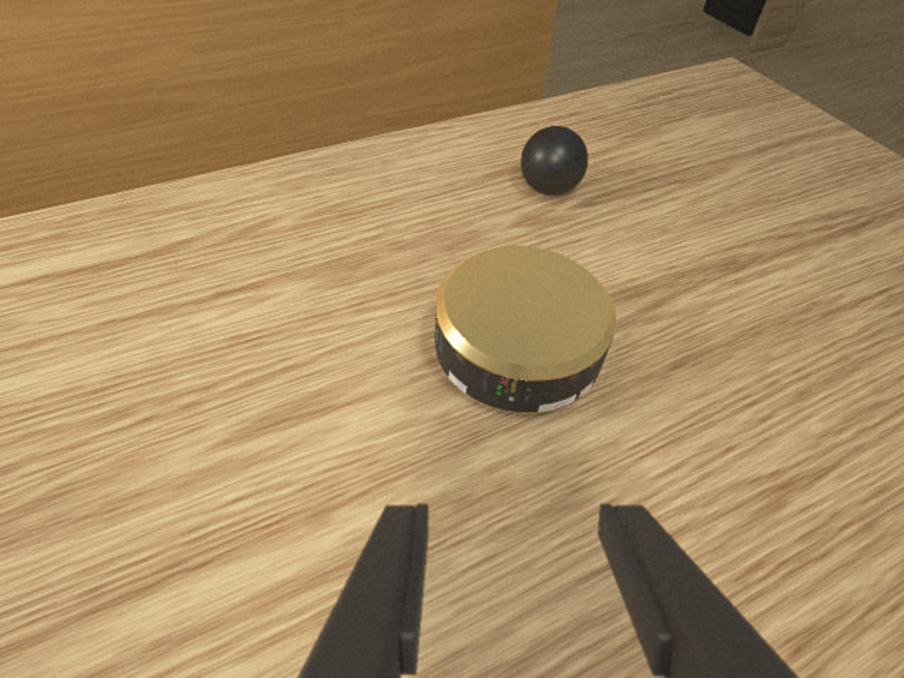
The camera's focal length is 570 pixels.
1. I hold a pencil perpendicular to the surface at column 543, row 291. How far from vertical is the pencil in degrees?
approximately 0 deg
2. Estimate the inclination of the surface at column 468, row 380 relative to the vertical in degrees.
approximately 0 deg
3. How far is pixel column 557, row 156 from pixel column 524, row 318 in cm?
approximately 13.6 cm
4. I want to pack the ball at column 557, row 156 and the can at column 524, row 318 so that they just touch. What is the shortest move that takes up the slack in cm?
approximately 7.6 cm
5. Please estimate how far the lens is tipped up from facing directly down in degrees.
approximately 40 deg
